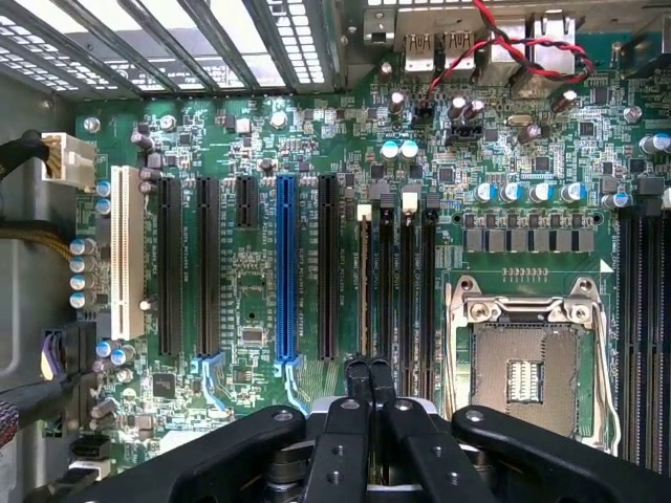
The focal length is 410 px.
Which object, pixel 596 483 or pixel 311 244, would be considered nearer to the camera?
pixel 596 483

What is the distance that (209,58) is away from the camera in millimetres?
174

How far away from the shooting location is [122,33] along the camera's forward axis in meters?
0.152

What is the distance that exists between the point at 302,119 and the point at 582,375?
187 millimetres

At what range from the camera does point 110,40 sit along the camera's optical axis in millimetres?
157

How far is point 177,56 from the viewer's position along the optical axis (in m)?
0.170

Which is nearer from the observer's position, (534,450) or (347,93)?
(534,450)

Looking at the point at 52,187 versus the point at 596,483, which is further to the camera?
the point at 52,187

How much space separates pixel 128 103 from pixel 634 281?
10.54 inches

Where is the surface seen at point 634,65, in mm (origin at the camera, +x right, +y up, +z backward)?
(138, 88, -188)

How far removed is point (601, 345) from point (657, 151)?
9.5cm

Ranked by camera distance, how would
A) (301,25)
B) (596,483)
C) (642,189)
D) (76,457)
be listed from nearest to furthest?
(596,483) → (301,25) → (642,189) → (76,457)

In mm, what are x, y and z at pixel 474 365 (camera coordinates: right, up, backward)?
(68, -53, -201)

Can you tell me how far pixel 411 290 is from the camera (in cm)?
20.1

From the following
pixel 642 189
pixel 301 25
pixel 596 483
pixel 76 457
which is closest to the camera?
pixel 596 483

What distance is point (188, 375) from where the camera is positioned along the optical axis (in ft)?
0.706

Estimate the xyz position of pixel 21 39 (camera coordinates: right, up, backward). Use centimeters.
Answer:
(-11.9, 8.2, -15.5)

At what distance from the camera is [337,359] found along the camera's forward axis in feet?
0.684

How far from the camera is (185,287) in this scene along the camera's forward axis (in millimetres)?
214

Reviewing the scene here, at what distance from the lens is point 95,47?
0.536 ft

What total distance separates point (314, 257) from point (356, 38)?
0.347 feet

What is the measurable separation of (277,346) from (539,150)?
160 mm

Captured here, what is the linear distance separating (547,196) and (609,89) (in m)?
0.063
